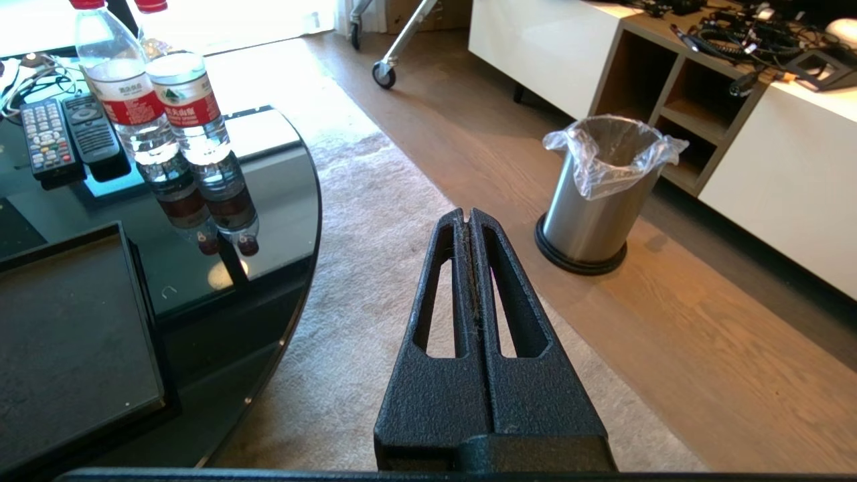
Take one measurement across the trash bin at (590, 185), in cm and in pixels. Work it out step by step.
Actual size ~ 36.5 cm
Edge pixels: (549, 260), (628, 119)
Size in the image = sqrt((628 - 549)**2 + (260 - 119)**2) = 162 px
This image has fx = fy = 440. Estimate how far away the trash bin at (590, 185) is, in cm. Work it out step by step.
Depth = focal length * actual size / size in the image = 440 * 36.5 / 162 = 99.1 cm
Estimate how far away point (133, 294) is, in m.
0.44
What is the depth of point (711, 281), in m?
1.05
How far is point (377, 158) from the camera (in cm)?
133.9
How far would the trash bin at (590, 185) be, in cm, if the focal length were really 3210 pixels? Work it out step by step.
Depth = focal length * actual size / size in the image = 3210 * 36.5 / 162 = 723.2 cm
